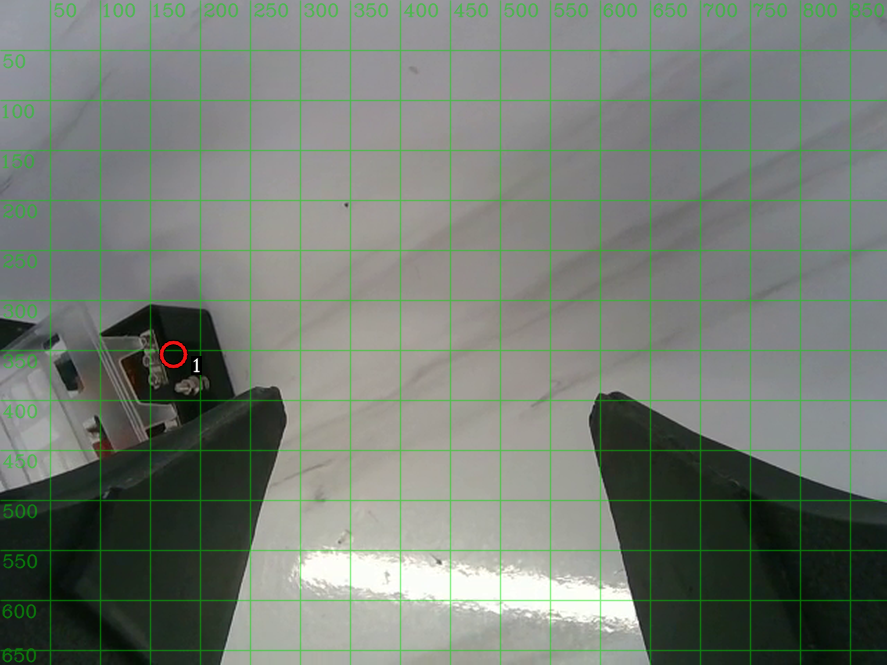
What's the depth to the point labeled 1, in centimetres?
27.1 cm

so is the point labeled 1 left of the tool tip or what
Yep

